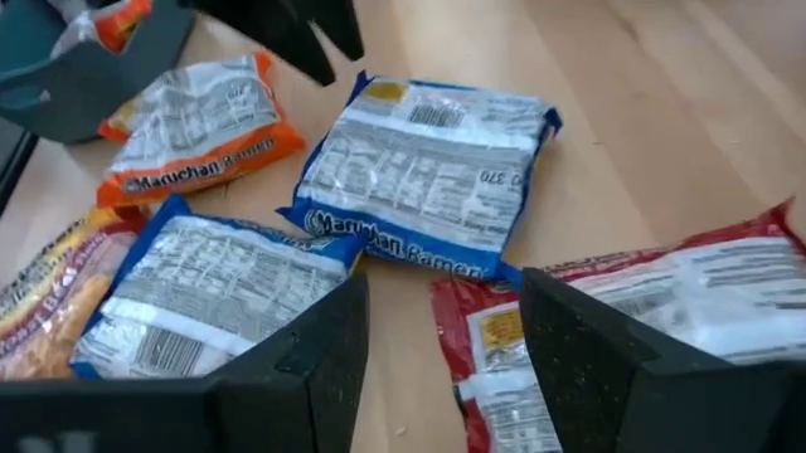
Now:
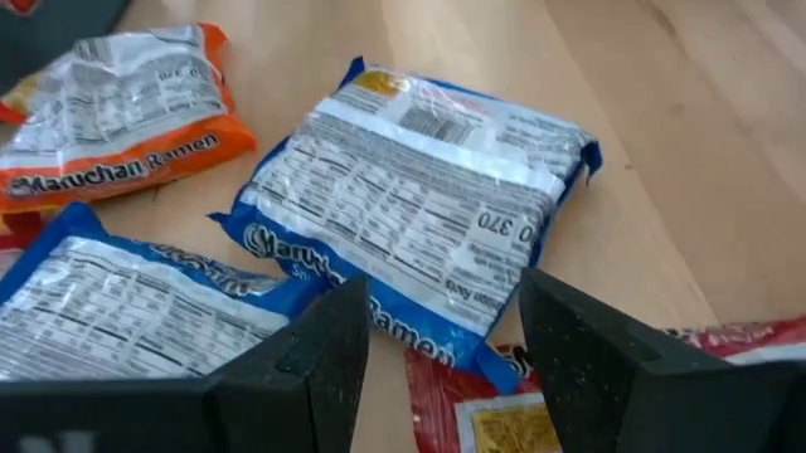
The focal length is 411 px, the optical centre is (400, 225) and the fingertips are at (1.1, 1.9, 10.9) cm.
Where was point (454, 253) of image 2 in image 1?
[466, 202]
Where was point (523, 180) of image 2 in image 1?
[506, 144]
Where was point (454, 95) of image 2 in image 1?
[445, 91]
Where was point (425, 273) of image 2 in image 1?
[448, 219]
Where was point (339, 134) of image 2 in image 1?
[364, 133]
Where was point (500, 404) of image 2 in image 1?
[513, 308]
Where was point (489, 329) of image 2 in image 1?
[502, 247]
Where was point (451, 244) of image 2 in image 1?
[463, 197]
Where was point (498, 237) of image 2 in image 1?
[496, 186]
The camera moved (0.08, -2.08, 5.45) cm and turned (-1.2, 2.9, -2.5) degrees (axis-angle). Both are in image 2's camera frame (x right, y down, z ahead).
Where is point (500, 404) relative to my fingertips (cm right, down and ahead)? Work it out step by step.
In image 1: (513, 308)
Lens distortion: small
Corrected for the turn = (513, 308) rotated by (1.2, -2.9, 2.5) degrees = (487, 302)
Shift in y = 302 − 404 = -102 px
Pixels from centre = 302 − 225 = 77 px
Depth = (focal length × move down − pixels from centre × move ahead) / shift = (411 × (-2.08) − 77 × 5.45) / (-102) = (-854.88 − 419.65) / (-102) = -1274.53 / (-102) = 12.5 cm
Right of the camera = (x − centre x) × depth / focal length = (500 − 400) × 12.5 / 411 = 3.0 cm
Down from the camera = (y − centre y) × depth / focal length = (404 − 225) × 12.5 / 411 = 5.4 cm
From the fingertips = (right, down, depth) − fingertips = (3.0, 5.4, 12.5) − (1.1, 1.9, 10.9) = (1.9, 3.5, 1.6) cm
If I closed now, would that point be between the fingertips? no
